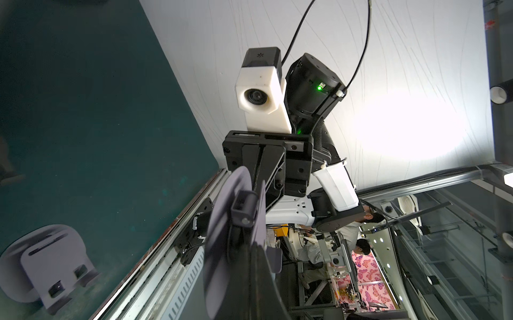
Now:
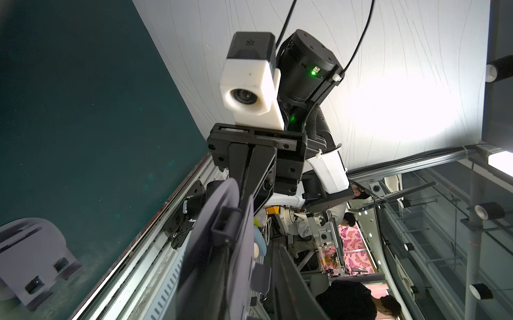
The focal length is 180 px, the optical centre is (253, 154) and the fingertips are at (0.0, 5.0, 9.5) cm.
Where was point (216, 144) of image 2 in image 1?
[230, 147]
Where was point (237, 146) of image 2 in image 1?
[249, 146]
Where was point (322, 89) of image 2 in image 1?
[327, 104]
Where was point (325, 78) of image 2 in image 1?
[329, 93]
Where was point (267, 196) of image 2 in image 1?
[277, 196]
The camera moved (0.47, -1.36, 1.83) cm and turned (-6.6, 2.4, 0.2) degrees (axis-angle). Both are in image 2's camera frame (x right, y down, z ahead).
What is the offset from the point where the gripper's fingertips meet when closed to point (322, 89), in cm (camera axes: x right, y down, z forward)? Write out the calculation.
Match in image 1: (327, 104)
Lens distortion: small
With the camera's turn undone = (327, 104) rotated by (6.6, -2.4, -0.2) degrees = (321, 82)
Shift in y = 82 - 89 = -7 px, too small to triangulate
Depth ~ 20.9 cm
Right of the camera ~ 8.1 cm
Down from the camera ~ -7.0 cm
From the fingertips = (right, down, depth) - fingertips = (8.1, -7.0, 20.9) - (0.0, 5.0, 9.5) = (8.1, -12.0, 11.4) cm
Between the fingers? no
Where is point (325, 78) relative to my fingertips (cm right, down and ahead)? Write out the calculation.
Match in image 1: (329, 93)
Lens distortion: small
With the camera's turn undone = (329, 93) rotated by (6.6, -2.4, -0.2) degrees = (323, 70)
Shift in y = 70 - 78 = -8 px, too small to triangulate
Depth ~ 20.3 cm
Right of the camera ~ 8.1 cm
Down from the camera ~ -8.1 cm
From the fingertips = (right, down, depth) - fingertips = (8.1, -8.1, 20.3) - (0.0, 5.0, 9.5) = (8.1, -13.1, 10.8) cm
Between the fingers? no
